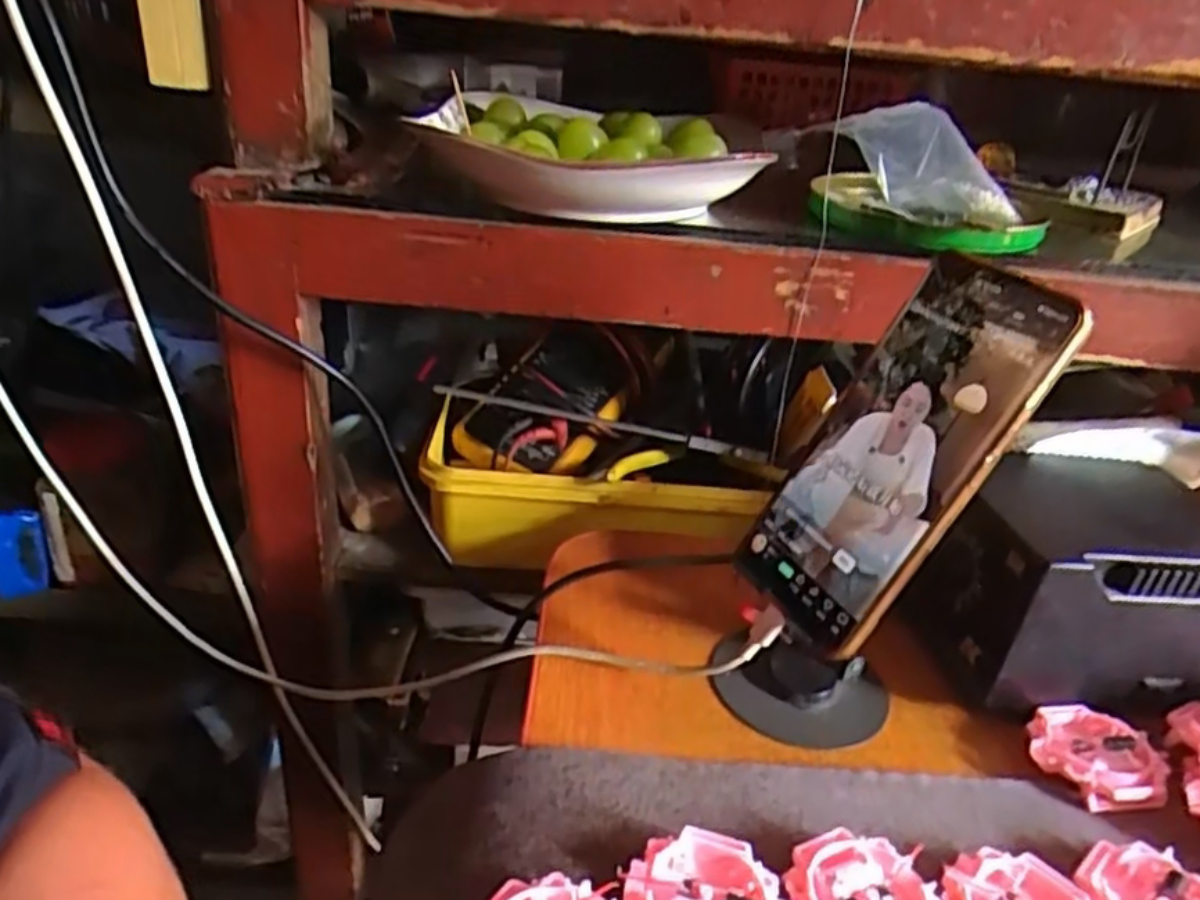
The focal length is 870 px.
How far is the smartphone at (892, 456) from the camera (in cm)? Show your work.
Opposite edges: (1035, 282), (789, 633)
Physical span parallel to the image plane ~ 17.8 cm
Span in pixels = sqrt((1035 - 789)**2 + (633 - 282)**2) = 429 px
Depth = focal length * physical span / span in pixels = 870 * 17.8 / 429 = 36.1 cm
